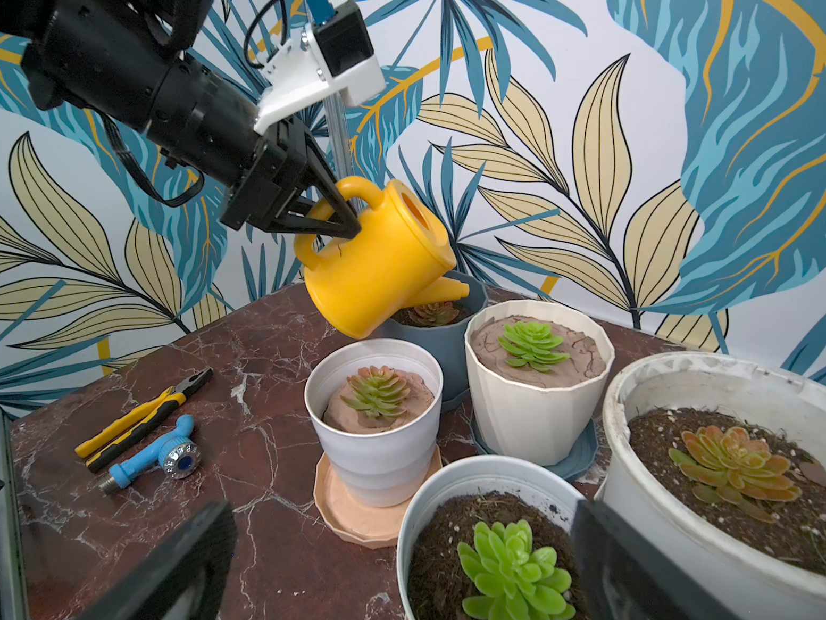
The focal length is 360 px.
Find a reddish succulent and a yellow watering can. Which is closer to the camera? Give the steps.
Reddish succulent: pixel (433, 314), depth: about 44.0 cm
Yellow watering can: pixel (374, 259), depth: about 31.2 cm
Comparison: 31.2 < 44.0
Closer: yellow watering can
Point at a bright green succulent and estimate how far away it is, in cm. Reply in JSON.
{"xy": [513, 580], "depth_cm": 19.8}
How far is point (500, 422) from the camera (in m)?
0.34
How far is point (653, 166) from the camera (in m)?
0.48
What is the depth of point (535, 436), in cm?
33.2
